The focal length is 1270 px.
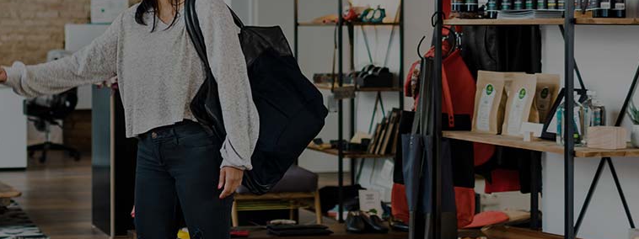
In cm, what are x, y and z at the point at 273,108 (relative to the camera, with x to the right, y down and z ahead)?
(-14, -3, 375)

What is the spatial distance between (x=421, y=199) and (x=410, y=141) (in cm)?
19

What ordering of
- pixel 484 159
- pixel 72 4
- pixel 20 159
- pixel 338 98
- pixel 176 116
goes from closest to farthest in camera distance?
pixel 176 116 < pixel 484 159 < pixel 338 98 < pixel 20 159 < pixel 72 4

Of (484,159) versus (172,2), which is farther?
(484,159)

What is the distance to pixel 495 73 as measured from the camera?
410 cm

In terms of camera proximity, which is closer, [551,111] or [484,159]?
[551,111]

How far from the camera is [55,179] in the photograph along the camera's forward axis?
11401 millimetres

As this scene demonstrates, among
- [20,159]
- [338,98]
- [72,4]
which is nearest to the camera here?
[338,98]

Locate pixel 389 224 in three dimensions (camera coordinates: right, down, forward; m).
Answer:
(0.38, 0.57, 6.96)

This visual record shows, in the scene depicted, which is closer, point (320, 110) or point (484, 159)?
point (320, 110)

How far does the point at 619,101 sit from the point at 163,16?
4.68 feet

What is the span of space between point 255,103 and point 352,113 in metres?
4.30

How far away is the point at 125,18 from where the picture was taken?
12.2 feet

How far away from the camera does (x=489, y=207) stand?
8542mm

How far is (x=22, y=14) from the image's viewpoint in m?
14.4

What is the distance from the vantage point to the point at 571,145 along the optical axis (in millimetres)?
3505

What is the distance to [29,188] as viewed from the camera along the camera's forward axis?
10629 mm

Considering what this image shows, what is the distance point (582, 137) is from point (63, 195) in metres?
7.09

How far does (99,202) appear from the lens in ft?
26.5

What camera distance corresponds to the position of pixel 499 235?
4.14 m

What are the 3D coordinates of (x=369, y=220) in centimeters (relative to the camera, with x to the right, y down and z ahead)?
(26, 53, 674)

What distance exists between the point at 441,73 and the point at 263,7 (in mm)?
7885

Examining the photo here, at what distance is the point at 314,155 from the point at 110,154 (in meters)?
4.38
